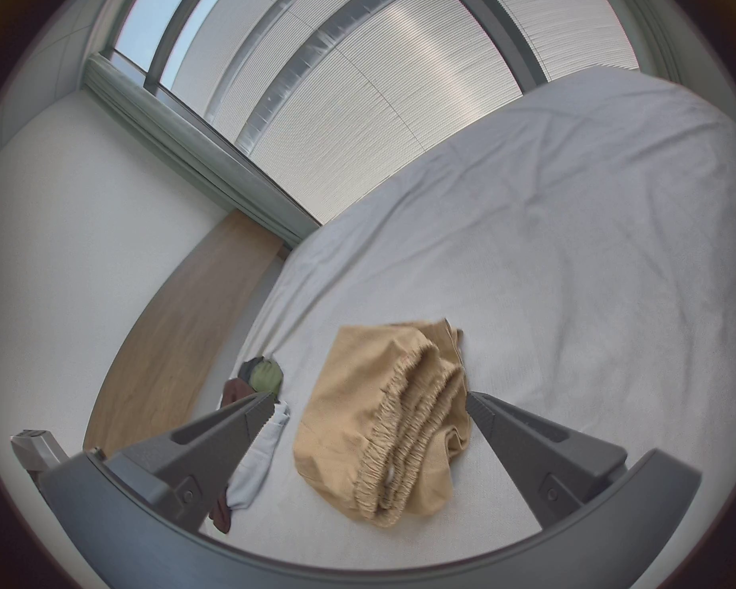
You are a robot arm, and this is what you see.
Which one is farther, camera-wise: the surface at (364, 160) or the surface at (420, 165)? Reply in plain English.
In this photo, of the surface at (364, 160) and the surface at (420, 165), the more distant one is the surface at (364, 160).

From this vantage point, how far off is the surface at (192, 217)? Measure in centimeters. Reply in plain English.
Measured from the camera, the surface at (192, 217) is 94.6 cm away.

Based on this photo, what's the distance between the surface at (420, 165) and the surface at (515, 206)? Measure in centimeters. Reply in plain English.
Straight-line distance, the surface at (420, 165) to the surface at (515, 206): 52.7 cm.

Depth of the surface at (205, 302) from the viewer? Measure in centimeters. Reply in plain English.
In this image, the depth of the surface at (205, 302) is roughly 83.6 cm.

